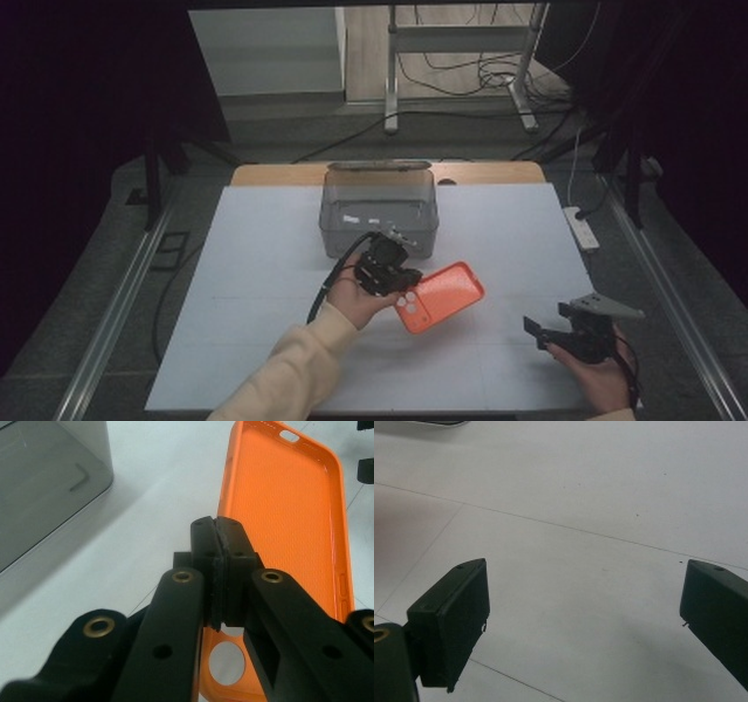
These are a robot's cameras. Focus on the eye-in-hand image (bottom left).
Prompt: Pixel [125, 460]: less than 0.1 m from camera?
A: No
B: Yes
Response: A

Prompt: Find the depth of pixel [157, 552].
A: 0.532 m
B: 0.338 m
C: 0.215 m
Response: C

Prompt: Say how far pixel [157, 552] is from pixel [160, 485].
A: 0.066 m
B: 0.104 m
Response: A

